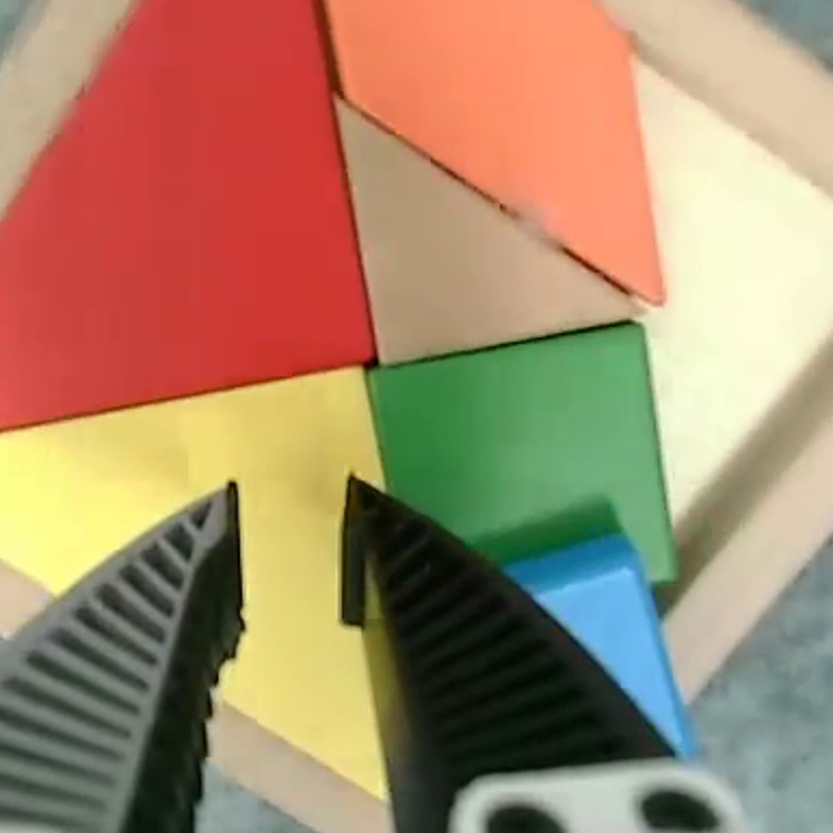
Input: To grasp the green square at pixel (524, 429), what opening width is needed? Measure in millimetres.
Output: About 35 mm, judging by the image.
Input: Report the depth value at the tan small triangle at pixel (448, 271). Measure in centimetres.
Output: 12.2 cm.
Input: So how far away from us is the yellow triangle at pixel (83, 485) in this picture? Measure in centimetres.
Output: Depth: 12.9 cm.
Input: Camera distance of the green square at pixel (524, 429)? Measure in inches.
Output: About 4.9 in.
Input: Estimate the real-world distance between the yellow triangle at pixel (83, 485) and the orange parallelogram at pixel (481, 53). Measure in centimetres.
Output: 7.4 cm
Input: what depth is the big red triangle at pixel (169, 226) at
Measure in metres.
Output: 0.122 m or so.
